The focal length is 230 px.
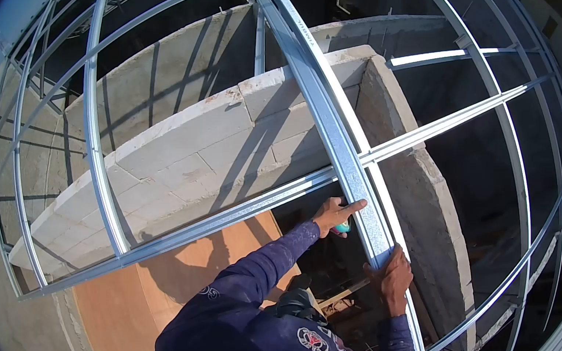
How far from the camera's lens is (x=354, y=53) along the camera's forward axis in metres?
0.822

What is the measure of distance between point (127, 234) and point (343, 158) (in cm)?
155.1

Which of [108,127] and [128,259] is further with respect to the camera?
[108,127]

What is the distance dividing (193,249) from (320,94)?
1335 millimetres

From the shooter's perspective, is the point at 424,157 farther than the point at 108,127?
No

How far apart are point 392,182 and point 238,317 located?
115.6 cm

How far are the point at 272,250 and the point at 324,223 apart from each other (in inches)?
5.44

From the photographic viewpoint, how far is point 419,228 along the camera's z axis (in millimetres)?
1019

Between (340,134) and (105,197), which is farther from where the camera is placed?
(105,197)

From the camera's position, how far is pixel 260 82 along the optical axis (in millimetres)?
803

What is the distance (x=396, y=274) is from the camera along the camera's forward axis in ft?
1.391

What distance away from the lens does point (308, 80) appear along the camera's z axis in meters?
0.731

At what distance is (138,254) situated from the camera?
66.3 centimetres

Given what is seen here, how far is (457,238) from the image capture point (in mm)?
743

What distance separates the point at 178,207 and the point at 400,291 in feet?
4.111

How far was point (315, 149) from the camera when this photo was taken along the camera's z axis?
1324 mm

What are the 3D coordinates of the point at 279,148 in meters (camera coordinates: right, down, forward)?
(-0.007, -0.150, 1.245)

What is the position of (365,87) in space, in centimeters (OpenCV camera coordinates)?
(39.3, -41.9, 95.2)

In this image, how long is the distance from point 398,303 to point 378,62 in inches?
34.92

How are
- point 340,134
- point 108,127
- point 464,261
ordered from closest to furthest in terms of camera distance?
point 340,134 → point 464,261 → point 108,127

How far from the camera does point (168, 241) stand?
0.669 metres

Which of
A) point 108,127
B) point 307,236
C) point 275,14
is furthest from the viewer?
point 108,127

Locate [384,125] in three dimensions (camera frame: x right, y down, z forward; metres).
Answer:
(0.489, -0.240, 0.976)
